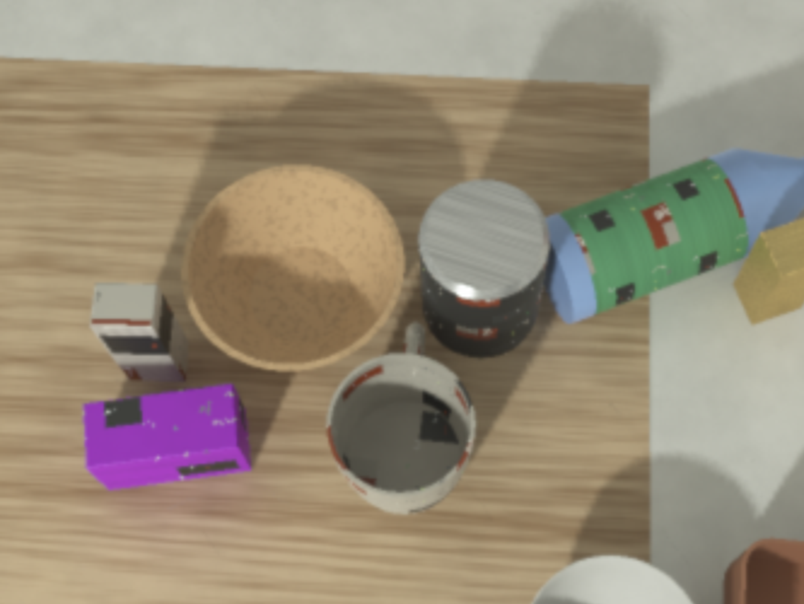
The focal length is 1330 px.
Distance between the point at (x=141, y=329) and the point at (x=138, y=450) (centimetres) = 7.2
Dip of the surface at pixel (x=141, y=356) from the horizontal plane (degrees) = 90
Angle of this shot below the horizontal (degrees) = 69
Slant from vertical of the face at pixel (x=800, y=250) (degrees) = 90
